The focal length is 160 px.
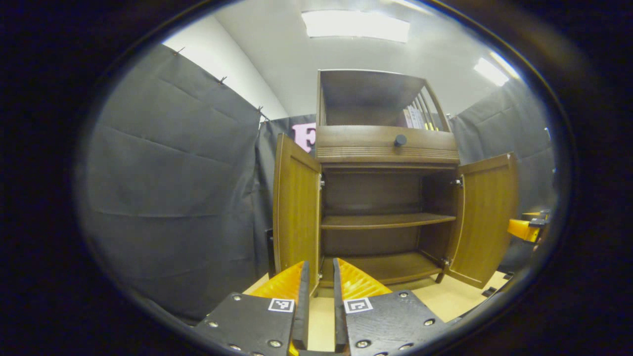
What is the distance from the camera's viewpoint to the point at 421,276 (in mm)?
489

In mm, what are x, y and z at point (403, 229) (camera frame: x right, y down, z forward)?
(550, 354, 848)

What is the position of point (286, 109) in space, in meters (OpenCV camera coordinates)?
(-0.737, -2.013, 3.530)

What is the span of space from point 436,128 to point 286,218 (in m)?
0.913

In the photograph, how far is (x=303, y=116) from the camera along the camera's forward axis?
167.0 cm

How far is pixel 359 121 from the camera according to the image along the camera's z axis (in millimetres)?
1044

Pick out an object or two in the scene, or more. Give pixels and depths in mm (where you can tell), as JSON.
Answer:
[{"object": "black handle", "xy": [269, 250]}, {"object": "brown wooden shoe cabinet", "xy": [385, 148], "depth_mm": 573}]

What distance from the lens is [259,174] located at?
5.098 ft

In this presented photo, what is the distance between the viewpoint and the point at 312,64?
2.146 metres

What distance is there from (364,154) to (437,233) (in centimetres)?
63.0

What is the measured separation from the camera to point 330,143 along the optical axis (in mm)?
600

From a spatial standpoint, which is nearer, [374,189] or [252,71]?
[374,189]

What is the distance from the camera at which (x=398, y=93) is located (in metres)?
0.813

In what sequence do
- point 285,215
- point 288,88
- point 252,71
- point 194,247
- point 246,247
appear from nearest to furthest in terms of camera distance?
point 285,215, point 194,247, point 246,247, point 252,71, point 288,88

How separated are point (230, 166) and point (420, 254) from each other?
5.261 feet

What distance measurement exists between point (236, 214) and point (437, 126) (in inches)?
65.15

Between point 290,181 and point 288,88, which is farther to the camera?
point 288,88

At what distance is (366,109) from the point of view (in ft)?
3.417
